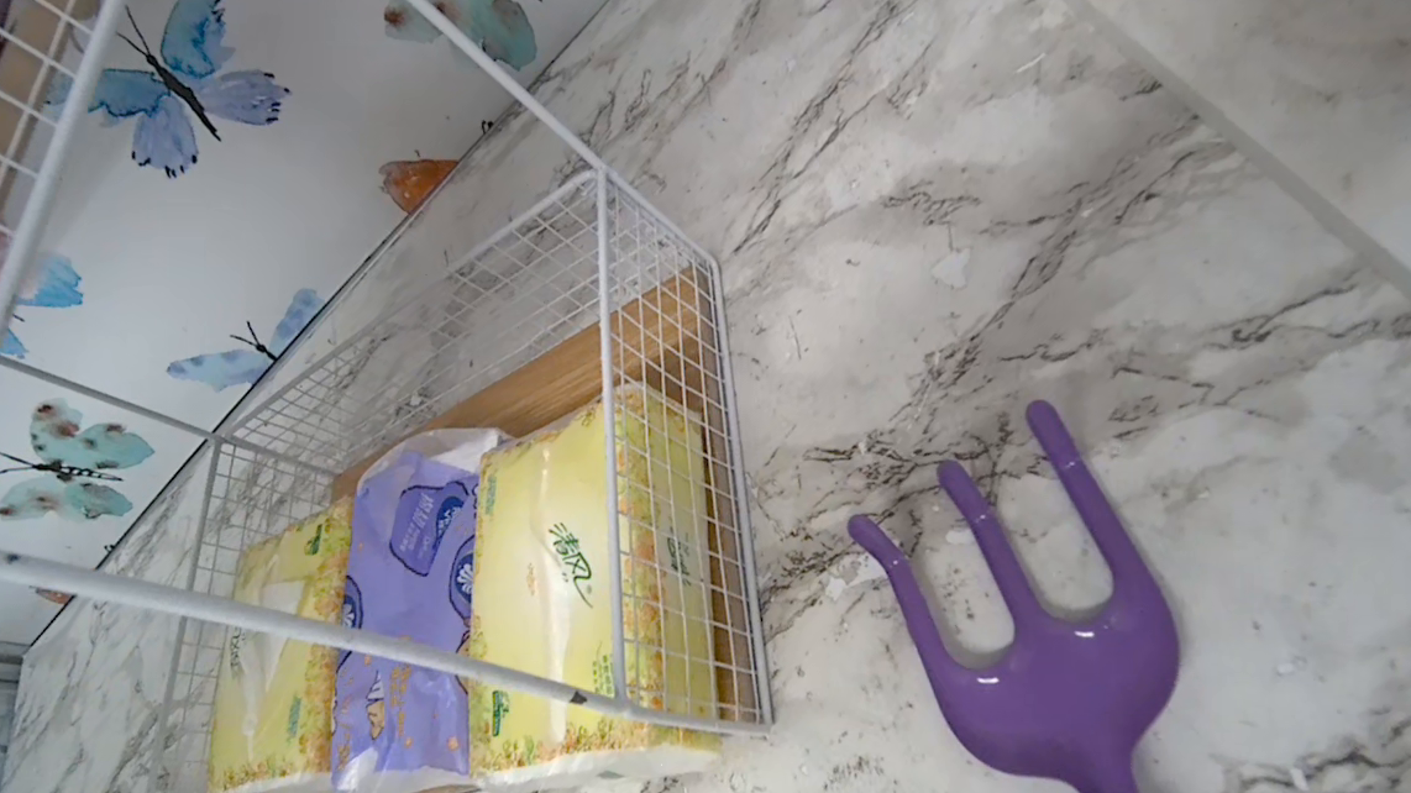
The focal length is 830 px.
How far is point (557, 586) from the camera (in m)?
0.301
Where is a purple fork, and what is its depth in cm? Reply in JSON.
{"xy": [1055, 713], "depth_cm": 23.3}
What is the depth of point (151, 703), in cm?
60.2
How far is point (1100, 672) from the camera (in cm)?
23.0
